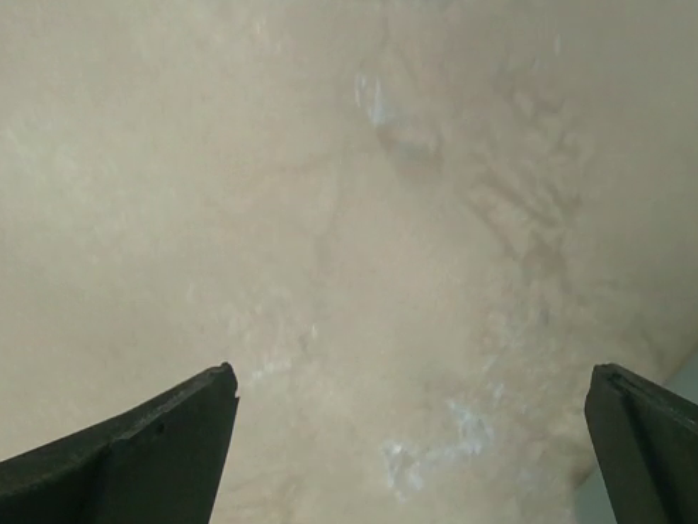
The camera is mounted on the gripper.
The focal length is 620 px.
(1) Tell me the distance from the camera to point (x=113, y=213). (in centimetres)
Solution: 29.4 cm.
(2) How far does the camera sit from point (x=544, y=21) in centimetres?
Solution: 25.5 cm.
(3) Distance of point (x=588, y=97) from the lens in centimetres?
Solution: 25.9 cm.
(4) Distance of point (x=183, y=89) from the lens in centimetres?
Solution: 27.9 cm.
(5) How far off is point (x=169, y=404) from whoever took this picture in centimetres?
Solution: 11.5 cm.
(6) What depth does the camera see point (x=683, y=435) at in centimetres?
Solution: 9.2 cm.
